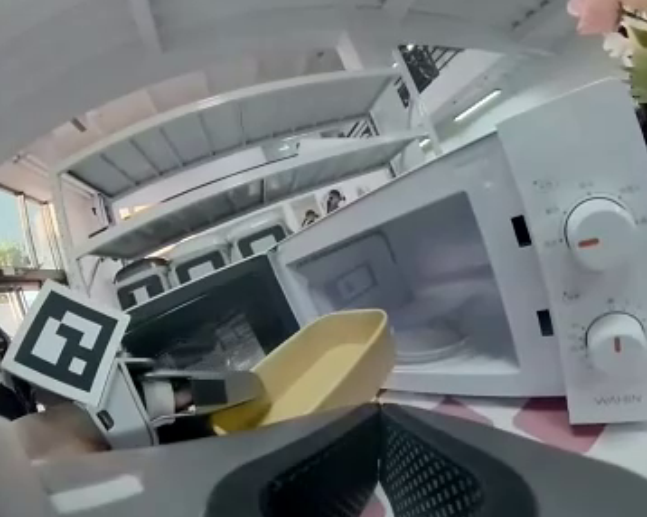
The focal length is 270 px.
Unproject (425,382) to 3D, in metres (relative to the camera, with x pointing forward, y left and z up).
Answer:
(0.281, -0.114, -0.145)

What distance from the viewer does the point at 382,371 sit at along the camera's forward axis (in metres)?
0.207

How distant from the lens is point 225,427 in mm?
207

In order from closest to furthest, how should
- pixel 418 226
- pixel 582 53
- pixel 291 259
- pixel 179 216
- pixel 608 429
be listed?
pixel 608 429, pixel 291 259, pixel 418 226, pixel 179 216, pixel 582 53

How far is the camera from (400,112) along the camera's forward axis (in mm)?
1901

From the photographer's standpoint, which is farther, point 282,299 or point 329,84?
point 329,84

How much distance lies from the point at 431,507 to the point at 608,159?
17.8 centimetres

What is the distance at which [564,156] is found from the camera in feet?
0.357

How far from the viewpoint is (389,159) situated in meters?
1.887

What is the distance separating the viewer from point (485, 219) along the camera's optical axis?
183mm

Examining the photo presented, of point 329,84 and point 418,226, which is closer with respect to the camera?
point 418,226

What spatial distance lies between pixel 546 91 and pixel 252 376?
16.540ft

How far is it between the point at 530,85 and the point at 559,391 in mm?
5025

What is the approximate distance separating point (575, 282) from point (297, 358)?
0.257m

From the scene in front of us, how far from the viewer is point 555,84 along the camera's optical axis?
276.0cm

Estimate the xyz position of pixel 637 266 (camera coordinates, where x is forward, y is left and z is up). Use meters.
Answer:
(0.090, -0.171, -0.002)

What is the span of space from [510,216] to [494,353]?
0.162 metres

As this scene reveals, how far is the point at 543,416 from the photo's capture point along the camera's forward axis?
175mm

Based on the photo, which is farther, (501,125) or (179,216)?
(179,216)

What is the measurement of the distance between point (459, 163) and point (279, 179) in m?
1.340

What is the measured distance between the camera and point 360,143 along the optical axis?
1.400 metres

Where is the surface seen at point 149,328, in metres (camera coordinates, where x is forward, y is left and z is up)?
(0.318, 0.219, -0.082)

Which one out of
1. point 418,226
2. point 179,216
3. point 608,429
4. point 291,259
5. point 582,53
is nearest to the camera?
point 608,429
